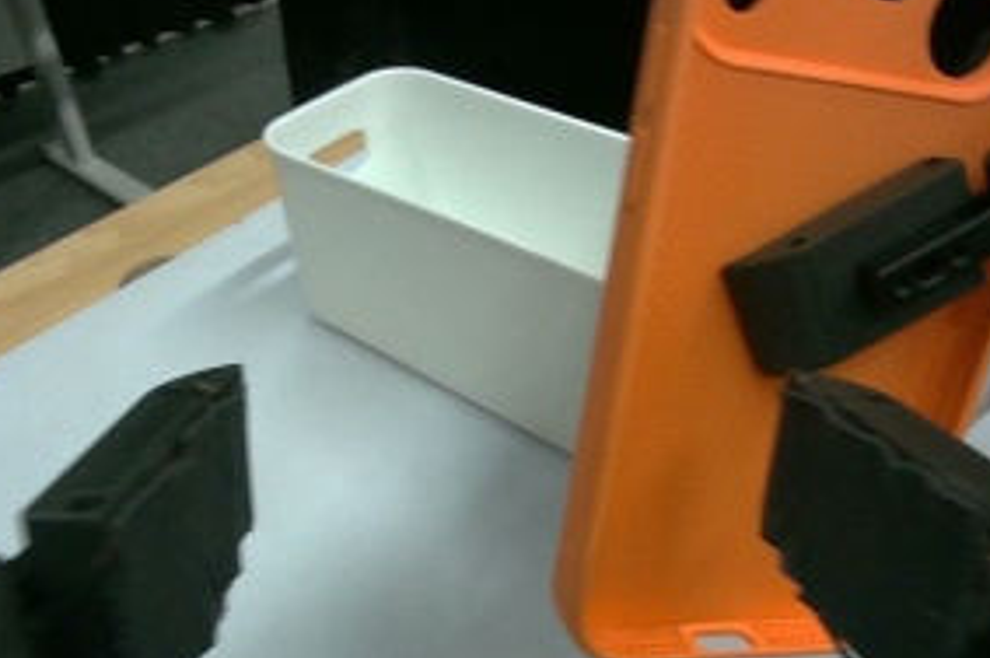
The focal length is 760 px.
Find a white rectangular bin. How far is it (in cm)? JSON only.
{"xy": [453, 229], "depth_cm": 27.0}
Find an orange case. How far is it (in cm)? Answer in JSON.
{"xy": [799, 99], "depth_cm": 12.0}
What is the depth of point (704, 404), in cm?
13.4
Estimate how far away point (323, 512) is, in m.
0.294
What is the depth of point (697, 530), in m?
0.143
